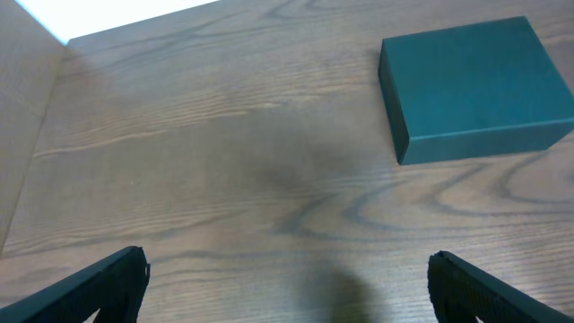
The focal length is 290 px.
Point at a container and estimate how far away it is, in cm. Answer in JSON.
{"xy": [475, 85], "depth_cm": 37.7}
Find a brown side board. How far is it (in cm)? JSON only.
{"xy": [22, 107], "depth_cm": 58.2}
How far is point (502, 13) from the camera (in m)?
0.528
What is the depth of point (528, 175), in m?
0.399
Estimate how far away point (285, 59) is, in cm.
57.2
